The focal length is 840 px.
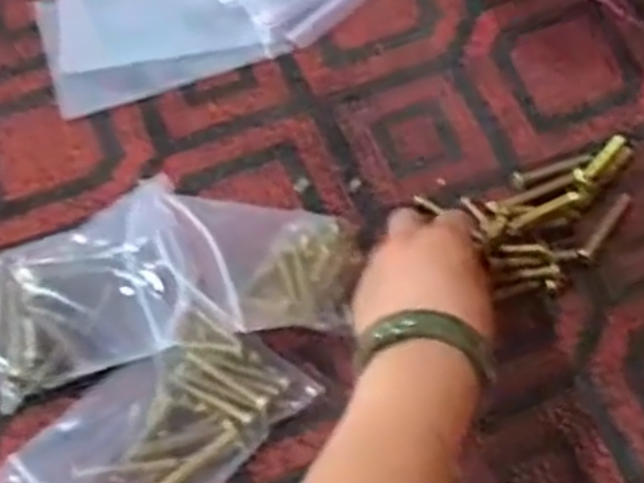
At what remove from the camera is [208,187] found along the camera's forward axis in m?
0.550

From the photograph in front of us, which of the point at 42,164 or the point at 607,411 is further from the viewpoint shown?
the point at 42,164

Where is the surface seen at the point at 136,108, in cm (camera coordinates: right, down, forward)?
(-11.6, -8.6, 58.7)

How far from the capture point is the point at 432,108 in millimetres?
560

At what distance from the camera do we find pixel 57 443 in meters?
0.495

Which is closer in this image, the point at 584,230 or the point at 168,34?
the point at 584,230

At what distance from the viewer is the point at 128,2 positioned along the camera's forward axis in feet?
2.050

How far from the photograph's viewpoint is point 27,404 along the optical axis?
0.515m

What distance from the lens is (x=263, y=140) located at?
1.856 ft

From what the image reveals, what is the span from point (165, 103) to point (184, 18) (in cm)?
6.9

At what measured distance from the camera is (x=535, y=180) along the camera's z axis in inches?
20.37

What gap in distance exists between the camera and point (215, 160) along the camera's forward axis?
1.839 ft

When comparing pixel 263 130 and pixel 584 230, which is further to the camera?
pixel 263 130

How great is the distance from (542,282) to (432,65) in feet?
0.576

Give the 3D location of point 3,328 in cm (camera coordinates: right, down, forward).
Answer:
(-17.0, 4.8, 50.1)

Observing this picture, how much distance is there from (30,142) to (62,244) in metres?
0.113

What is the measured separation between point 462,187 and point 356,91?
9.8 centimetres

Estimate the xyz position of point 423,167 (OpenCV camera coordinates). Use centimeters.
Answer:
(6.7, -4.8, 54.3)

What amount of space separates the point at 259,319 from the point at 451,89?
214 millimetres

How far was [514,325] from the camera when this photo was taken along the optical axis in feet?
1.573

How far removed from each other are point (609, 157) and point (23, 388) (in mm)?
369
